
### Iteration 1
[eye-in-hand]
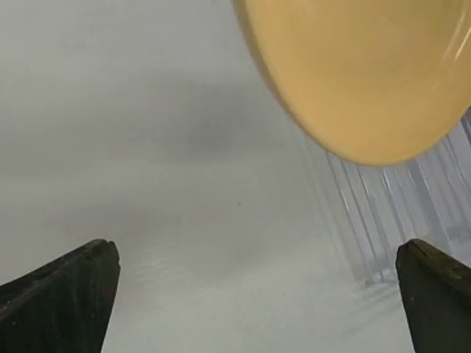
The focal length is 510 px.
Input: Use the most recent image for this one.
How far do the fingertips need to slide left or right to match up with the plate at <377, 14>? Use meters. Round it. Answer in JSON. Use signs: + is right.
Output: {"right_m": 0.05}

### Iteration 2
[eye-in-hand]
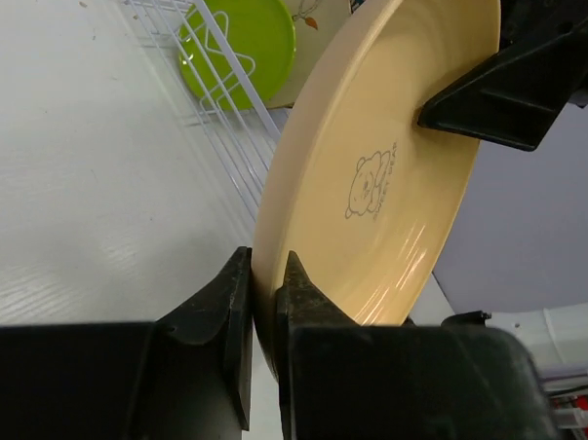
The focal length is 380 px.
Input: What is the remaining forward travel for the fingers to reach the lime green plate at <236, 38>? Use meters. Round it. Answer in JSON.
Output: {"value_m": 0.37}
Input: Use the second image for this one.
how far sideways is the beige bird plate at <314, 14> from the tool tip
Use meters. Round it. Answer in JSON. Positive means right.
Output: {"right_m": 0.05}
